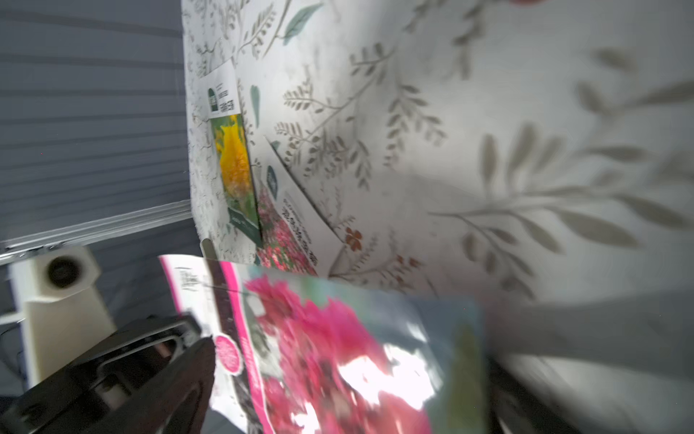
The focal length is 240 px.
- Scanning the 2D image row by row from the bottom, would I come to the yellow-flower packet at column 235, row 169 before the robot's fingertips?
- no
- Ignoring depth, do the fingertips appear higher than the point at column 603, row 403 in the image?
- yes
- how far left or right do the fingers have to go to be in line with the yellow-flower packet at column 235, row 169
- 12 centimeters left
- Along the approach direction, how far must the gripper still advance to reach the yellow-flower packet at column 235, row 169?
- 21 centimeters
